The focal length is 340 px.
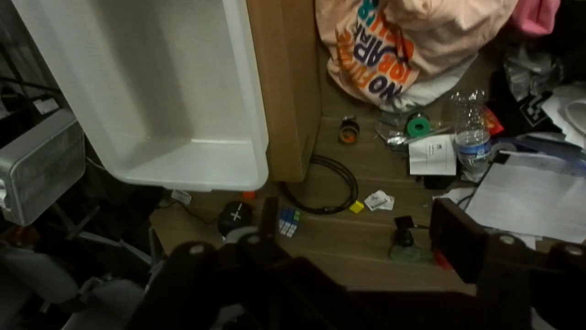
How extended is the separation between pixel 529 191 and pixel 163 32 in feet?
2.682

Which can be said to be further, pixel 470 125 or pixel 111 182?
pixel 111 182

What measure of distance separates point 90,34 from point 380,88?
0.494m

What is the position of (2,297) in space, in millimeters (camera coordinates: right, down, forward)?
(-1944, 867, 2234)

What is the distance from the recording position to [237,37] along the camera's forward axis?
355 millimetres

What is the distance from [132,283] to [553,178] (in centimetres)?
227.9

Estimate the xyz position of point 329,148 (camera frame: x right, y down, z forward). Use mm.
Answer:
(88, -48, 852)

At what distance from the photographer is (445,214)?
0.487 ft

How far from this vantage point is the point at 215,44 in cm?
46.0

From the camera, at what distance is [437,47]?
0.569 meters

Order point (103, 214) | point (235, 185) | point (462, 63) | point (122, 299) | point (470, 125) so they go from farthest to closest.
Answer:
point (103, 214) → point (122, 299) → point (470, 125) → point (462, 63) → point (235, 185)

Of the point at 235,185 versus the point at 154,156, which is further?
the point at 154,156

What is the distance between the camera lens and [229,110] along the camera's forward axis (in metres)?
0.516

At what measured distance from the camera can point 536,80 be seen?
613 mm

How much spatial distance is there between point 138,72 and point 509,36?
645 mm

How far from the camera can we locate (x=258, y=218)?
1.078m

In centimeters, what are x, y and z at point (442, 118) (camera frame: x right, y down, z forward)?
(32.6, -10.7, 73.8)

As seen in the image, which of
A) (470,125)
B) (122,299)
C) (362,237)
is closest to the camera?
(470,125)

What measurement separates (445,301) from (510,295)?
0.016 meters

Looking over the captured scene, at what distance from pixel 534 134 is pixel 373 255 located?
0.568 metres

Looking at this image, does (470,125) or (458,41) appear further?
(470,125)

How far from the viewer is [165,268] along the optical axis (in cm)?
10.2

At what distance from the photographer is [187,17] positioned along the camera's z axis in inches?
17.62
